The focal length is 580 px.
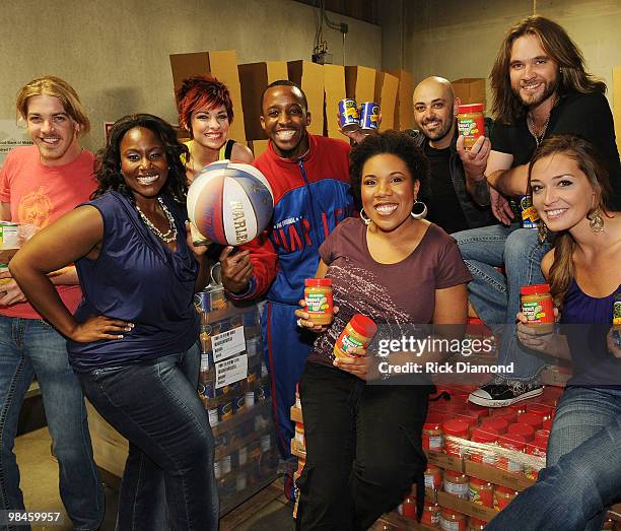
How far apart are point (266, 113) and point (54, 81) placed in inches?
36.6

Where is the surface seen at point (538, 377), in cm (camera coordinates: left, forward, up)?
(-97, 248, -48)

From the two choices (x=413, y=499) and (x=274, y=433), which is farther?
(x=274, y=433)

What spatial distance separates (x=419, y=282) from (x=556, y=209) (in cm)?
54

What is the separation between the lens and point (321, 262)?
2.48m

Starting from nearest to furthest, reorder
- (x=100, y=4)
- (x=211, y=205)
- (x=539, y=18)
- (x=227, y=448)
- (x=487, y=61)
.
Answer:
(x=211, y=205) < (x=539, y=18) < (x=227, y=448) < (x=100, y=4) < (x=487, y=61)

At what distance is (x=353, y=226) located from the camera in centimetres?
243

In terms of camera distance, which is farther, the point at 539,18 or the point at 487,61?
the point at 487,61

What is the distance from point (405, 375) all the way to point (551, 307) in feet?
1.94

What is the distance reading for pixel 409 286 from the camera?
2188 mm

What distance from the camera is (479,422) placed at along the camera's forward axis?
7.54 feet

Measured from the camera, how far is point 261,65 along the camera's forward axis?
4820 millimetres

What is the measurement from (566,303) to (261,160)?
60.9 inches

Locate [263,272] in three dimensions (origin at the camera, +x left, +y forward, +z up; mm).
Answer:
(215, 2654, -32)

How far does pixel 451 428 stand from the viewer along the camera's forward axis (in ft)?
7.18

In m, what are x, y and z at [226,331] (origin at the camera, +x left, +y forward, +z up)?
(0.40, 2.75, -0.31)

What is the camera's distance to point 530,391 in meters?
2.40

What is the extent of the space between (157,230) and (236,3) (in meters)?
4.67

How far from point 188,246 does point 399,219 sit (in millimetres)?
808

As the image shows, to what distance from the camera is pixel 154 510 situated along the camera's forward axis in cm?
215

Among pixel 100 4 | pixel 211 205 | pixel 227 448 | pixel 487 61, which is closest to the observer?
pixel 211 205

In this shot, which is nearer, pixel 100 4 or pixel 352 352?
pixel 352 352

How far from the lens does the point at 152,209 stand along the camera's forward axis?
2057mm
